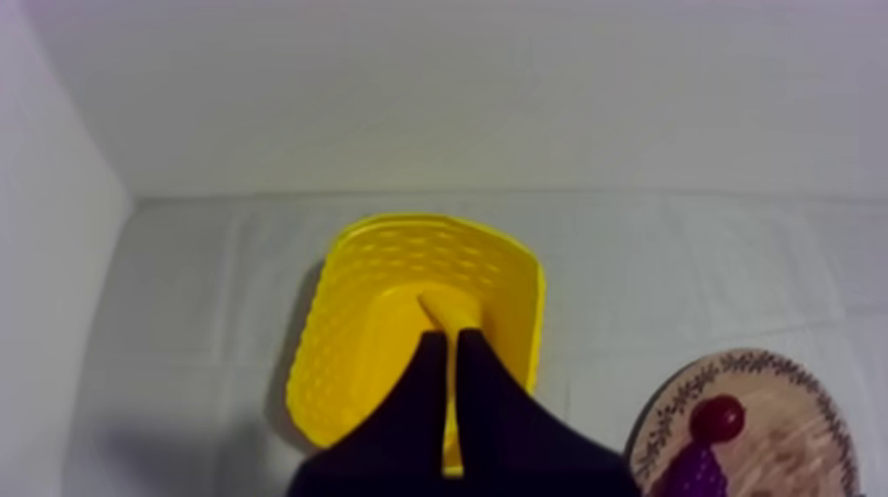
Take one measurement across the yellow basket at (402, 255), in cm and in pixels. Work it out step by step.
True size ≈ 20.9 cm
Edges: (300, 344), (543, 279)
Size in pixels = √((543 - 300)² + (344 - 279)²) = 252 px
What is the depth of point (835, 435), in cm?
45.1
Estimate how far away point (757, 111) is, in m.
0.526
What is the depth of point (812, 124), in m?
0.537
